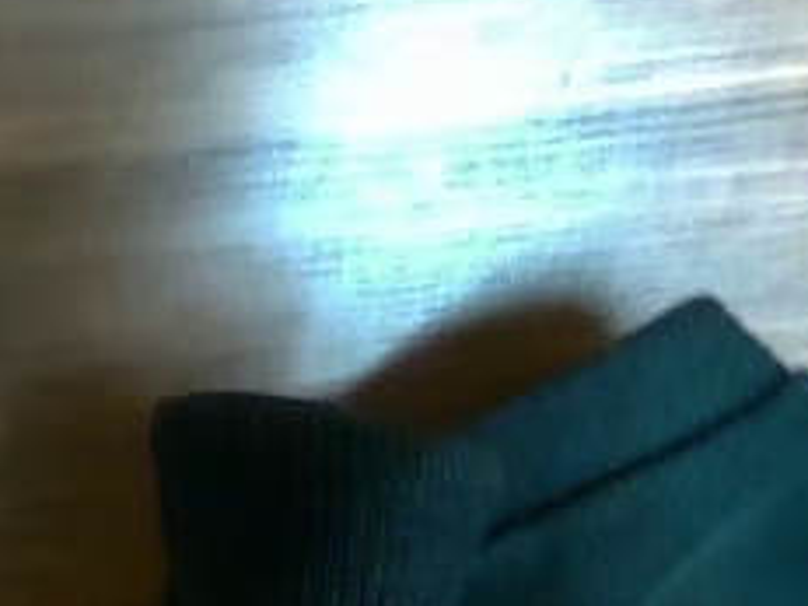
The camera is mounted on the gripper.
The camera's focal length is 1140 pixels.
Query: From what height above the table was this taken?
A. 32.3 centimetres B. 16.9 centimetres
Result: B.
